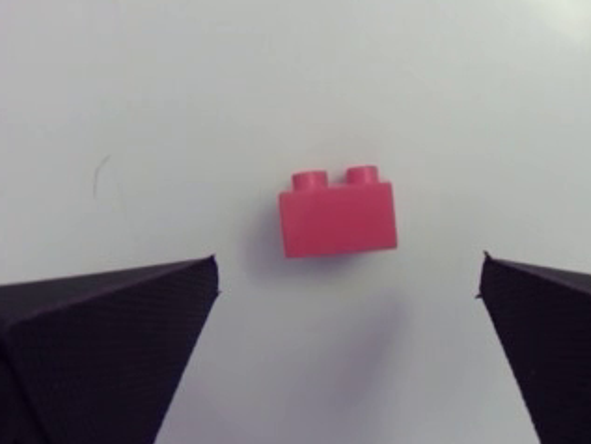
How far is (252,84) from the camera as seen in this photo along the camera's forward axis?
14.3 centimetres

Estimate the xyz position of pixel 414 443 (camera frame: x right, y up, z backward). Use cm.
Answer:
(4.6, -9.4, -15.5)

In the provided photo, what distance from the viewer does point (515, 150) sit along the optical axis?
0.133m

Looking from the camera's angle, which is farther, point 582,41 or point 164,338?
point 582,41

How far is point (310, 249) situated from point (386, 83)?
2.51 inches

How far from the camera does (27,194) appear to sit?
166 mm

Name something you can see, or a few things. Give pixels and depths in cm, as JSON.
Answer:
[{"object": "single red brick", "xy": [336, 219], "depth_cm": 11.4}]

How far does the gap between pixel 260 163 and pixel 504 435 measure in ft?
0.496

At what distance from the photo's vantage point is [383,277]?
0.480ft

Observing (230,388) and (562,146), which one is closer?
(562,146)

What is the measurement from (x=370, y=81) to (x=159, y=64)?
0.080 m

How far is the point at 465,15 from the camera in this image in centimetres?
12.8

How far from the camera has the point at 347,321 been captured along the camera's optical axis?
0.151m

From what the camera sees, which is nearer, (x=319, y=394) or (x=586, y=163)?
(x=586, y=163)

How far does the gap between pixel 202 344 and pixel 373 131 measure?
104 millimetres

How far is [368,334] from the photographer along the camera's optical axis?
0.150 m

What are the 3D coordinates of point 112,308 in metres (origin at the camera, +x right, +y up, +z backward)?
(-0.032, -0.016, -0.068)

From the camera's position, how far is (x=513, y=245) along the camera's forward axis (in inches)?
5.42
